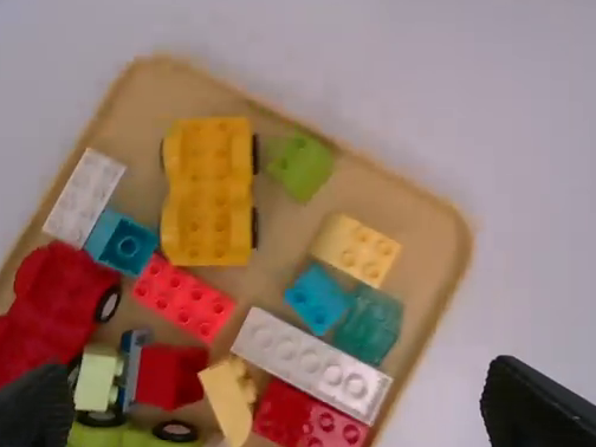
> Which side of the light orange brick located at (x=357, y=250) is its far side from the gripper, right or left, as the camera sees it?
Right
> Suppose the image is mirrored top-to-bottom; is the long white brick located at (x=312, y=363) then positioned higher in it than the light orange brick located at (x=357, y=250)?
Yes
